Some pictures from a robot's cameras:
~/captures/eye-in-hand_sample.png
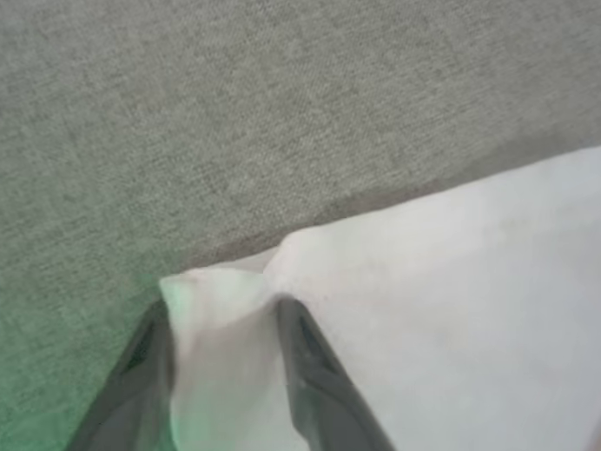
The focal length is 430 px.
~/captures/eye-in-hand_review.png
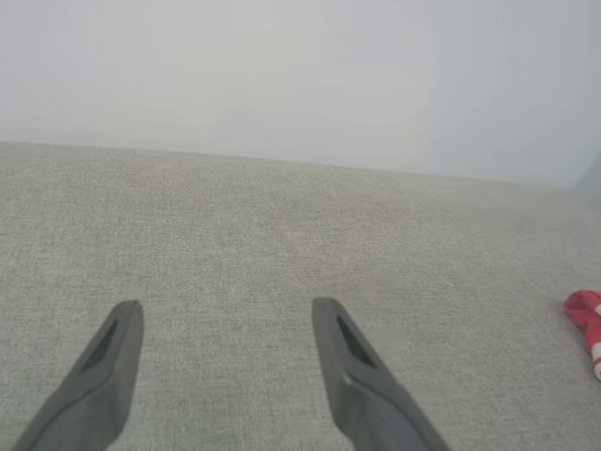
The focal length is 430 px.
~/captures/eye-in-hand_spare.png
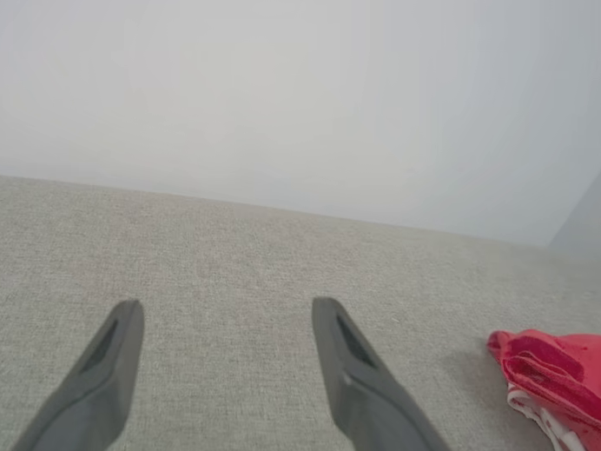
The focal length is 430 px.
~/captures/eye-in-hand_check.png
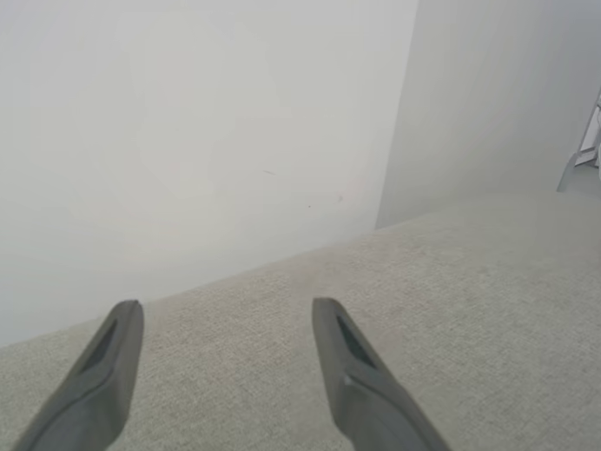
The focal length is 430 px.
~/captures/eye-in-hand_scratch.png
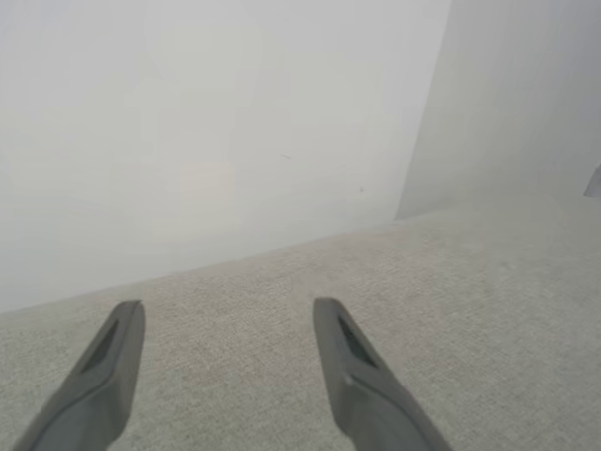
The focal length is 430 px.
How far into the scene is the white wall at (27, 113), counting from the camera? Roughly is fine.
35 centimeters
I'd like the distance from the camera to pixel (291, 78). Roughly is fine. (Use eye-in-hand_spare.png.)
57 centimeters
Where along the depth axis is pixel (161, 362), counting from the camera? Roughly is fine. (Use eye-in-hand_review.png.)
18 centimeters
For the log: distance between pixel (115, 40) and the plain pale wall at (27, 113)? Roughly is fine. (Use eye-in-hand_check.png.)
11 centimeters
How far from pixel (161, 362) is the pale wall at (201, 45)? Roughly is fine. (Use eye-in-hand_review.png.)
42 centimeters
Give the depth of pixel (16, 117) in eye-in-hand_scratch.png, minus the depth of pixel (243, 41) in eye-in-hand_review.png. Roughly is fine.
-16 centimeters
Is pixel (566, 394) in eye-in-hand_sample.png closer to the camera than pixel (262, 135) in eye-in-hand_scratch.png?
yes
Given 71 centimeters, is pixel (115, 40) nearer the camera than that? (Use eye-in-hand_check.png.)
yes
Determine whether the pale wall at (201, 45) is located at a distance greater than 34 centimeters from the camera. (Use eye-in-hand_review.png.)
yes
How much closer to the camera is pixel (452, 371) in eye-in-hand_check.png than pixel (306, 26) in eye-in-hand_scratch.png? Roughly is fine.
26 centimeters
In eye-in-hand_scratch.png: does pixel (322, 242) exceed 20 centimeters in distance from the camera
yes
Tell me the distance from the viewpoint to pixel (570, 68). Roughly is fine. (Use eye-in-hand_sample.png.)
15 centimeters
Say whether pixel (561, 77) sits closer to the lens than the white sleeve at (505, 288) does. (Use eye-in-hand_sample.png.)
no
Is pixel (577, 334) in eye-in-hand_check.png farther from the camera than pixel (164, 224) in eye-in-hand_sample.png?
yes
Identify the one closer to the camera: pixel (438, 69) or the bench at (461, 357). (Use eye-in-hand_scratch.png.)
the bench at (461, 357)
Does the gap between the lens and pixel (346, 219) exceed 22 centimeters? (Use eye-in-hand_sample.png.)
no
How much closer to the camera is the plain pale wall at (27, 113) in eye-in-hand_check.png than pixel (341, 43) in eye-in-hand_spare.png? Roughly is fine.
21 centimeters
